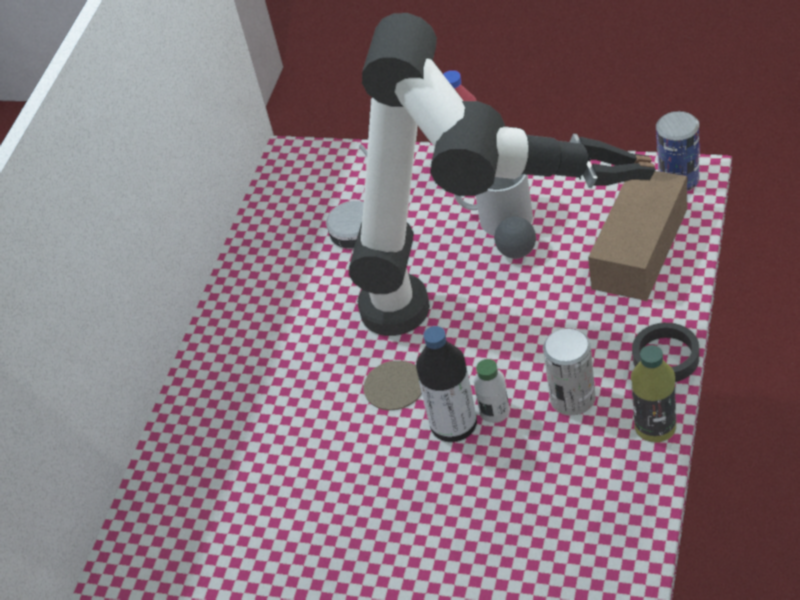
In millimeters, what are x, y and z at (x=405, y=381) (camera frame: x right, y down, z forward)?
(8, 122, 2228)

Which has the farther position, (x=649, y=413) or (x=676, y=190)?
(x=676, y=190)

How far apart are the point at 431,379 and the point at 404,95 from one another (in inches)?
15.56

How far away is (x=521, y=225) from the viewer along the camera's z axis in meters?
2.325

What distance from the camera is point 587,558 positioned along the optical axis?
197.7cm

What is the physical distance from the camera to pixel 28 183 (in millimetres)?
1878

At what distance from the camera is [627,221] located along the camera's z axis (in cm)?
228.1

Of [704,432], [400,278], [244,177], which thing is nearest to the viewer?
[400,278]

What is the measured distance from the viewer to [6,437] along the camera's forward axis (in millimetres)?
1870

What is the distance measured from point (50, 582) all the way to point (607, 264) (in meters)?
0.925

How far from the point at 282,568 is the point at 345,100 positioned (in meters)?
2.188

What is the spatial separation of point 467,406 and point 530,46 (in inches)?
84.65

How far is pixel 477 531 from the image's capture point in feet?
6.670

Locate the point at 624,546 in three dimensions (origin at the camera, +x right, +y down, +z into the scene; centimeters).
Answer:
(29.9, 32.8, 198.0)

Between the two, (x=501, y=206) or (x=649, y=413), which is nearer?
(x=649, y=413)

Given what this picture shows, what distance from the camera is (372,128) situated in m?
2.022

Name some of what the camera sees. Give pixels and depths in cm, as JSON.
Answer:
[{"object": "can", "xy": [345, 223], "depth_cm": 243.3}]

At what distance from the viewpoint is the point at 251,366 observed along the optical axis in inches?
90.65
